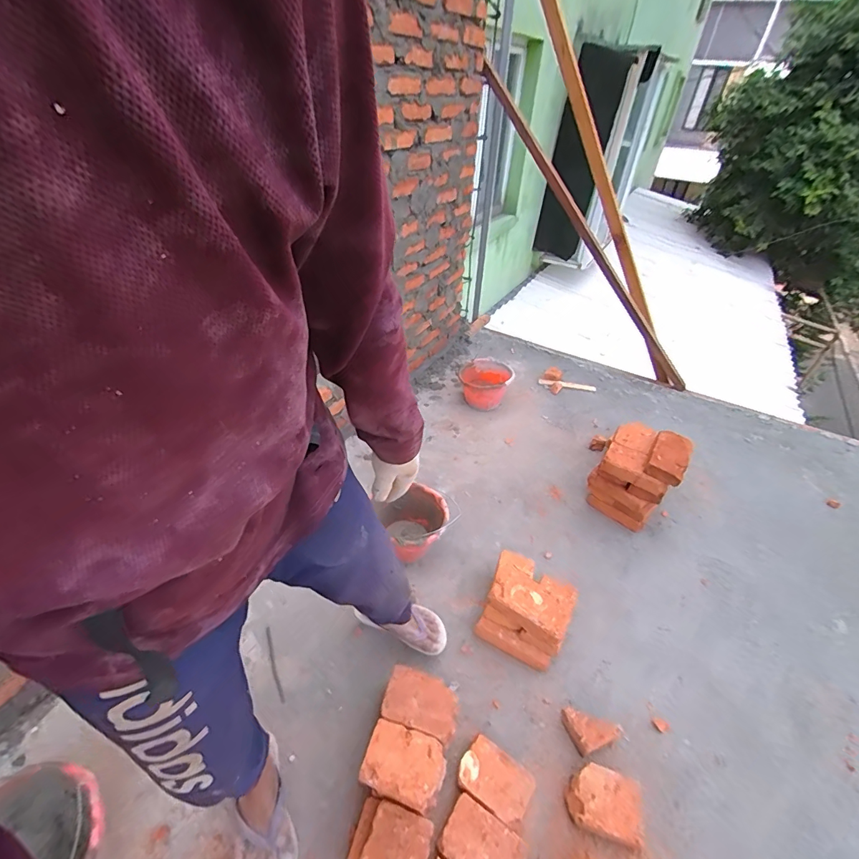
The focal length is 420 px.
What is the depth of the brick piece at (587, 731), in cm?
99.7
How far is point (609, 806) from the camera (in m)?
0.844
